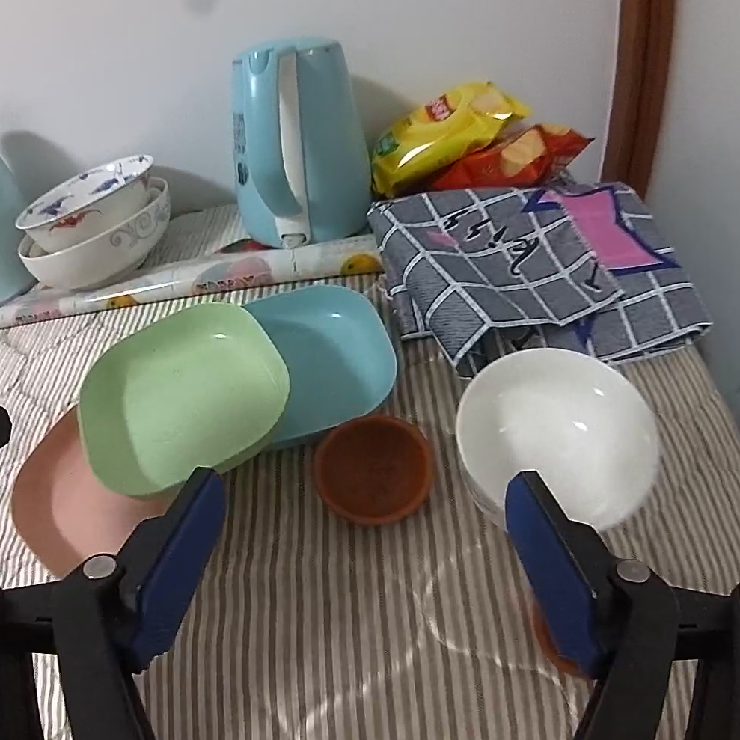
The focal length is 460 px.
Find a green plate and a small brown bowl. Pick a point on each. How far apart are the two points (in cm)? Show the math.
Green plate: pixel (195, 390), depth ≈ 31.1 cm
Small brown bowl: pixel (374, 468), depth ≈ 28.6 cm
Offset across the image ≈ 13.4 cm
Depth offset = 31.1 − 28.6 = 2.5 cm
Total distance = √(offset across the image² + depth offset²) = √(13.4² + 2.5²) = 13.6 cm
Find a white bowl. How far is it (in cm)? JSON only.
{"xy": [561, 414], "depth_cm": 28.0}
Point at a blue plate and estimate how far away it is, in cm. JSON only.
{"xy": [328, 334], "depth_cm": 37.3}
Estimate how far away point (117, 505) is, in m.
0.28
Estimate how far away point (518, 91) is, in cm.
49.6
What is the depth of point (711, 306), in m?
0.44
